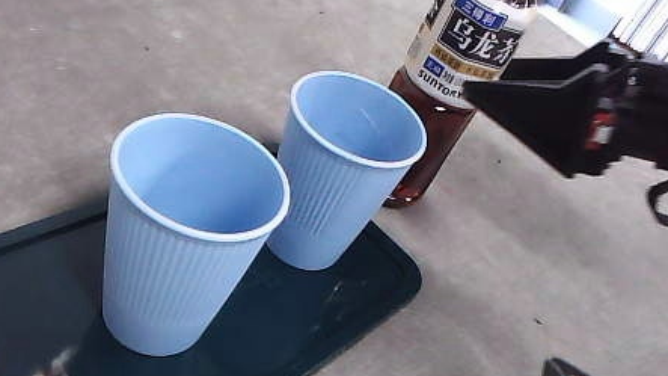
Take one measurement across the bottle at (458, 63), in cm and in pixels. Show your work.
True size: about 5.4 cm
Endpoints: (415, 39), (486, 79)
Size in pixels = sqrt((486 - 415)^2 + (79 - 39)^2) = 81 px
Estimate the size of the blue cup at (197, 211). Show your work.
True size: about 12.2 cm
Endpoints: (190, 345), (203, 118)
Size in pixels = sqrt((203 - 190)^2 + (345 - 118)^2) = 227 px
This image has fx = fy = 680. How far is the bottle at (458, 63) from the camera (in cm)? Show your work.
Depth = focal length * true size / size in pixels = 680 * 5.4 / 81 = 45.3 cm
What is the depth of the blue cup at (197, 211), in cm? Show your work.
Depth = focal length * true size / size in pixels = 680 * 12.2 / 227 = 36.5 cm
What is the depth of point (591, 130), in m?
0.405
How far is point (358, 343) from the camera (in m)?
0.431
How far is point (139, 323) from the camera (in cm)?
34.8
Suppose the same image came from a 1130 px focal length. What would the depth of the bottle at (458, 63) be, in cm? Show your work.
Depth = focal length * true size / size in pixels = 1130 * 5.4 / 81 = 75.3 cm
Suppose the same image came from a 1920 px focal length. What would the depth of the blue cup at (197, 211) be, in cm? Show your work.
Depth = focal length * true size / size in pixels = 1920 * 12.2 / 227 = 103.2 cm
